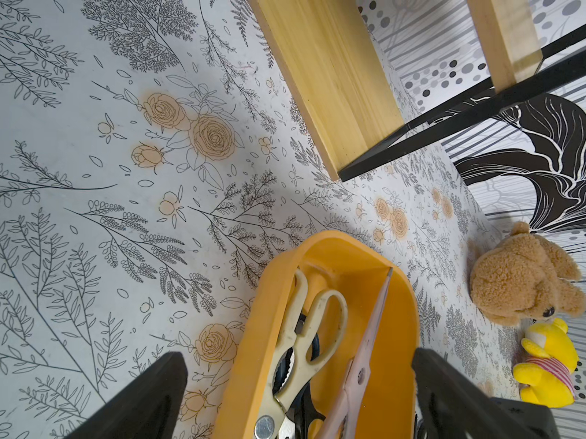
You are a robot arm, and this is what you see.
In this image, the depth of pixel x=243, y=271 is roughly 21.4 cm.
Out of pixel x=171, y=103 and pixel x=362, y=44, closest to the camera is pixel x=171, y=103.
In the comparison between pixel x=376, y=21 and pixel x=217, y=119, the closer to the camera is pixel x=217, y=119.
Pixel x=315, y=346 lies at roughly 22.0 cm from the camera.
